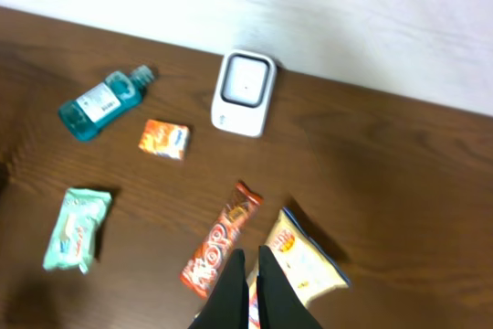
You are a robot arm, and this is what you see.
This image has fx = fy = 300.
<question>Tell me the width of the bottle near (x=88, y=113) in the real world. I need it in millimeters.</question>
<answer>66 millimeters</answer>
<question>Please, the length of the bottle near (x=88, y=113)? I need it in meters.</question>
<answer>Around 0.177 meters, longest side.</answer>
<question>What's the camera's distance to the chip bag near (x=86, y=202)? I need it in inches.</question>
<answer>Depth: 18.2 inches.</answer>
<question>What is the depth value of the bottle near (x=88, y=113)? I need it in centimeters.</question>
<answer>It's 51.1 centimeters away.</answer>
